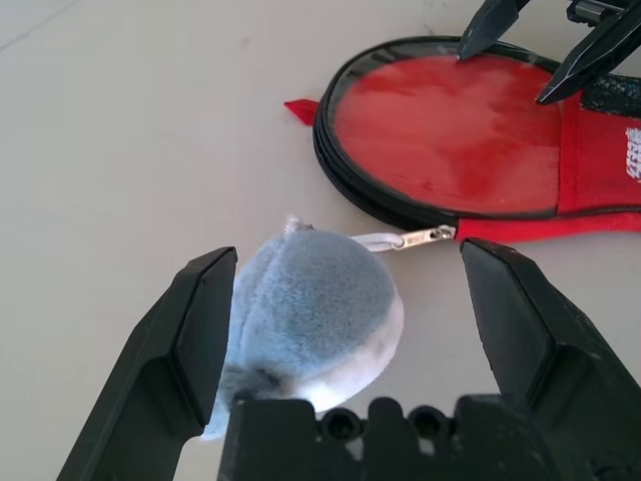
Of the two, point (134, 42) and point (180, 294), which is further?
point (134, 42)

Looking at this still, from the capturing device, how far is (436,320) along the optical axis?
0.193 m

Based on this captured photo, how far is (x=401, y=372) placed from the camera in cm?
17.9

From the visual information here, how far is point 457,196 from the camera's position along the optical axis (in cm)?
22.5

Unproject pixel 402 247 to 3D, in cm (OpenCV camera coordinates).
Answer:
(4.4, 0.2, 21.3)

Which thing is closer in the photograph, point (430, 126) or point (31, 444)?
point (31, 444)

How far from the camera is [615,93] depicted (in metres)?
0.248

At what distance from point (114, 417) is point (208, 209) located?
0.585ft

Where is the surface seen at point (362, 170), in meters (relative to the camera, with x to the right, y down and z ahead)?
(0.024, -0.043, 0.233)

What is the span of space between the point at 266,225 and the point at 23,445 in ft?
0.481

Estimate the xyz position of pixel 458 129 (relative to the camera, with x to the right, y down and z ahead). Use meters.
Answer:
(0.089, -0.073, 0.254)

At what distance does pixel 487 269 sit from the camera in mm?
103

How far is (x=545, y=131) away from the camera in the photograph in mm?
246

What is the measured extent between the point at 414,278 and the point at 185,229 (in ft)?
0.426

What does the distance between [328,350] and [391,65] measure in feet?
0.802

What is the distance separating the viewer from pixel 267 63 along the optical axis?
1.038 ft

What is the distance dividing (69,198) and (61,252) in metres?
0.039

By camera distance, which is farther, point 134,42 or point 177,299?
point 134,42

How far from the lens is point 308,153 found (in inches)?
10.19

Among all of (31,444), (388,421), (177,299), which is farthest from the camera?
(31,444)

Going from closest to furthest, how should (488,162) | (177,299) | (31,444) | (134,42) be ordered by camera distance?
(177,299), (31,444), (488,162), (134,42)

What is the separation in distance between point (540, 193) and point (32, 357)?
275mm

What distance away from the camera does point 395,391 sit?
0.175 meters
